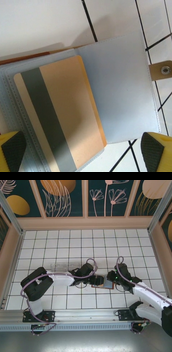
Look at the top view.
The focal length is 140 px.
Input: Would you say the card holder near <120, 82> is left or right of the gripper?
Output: Easy: right.
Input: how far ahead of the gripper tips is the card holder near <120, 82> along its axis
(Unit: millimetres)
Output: 44 millimetres ahead.
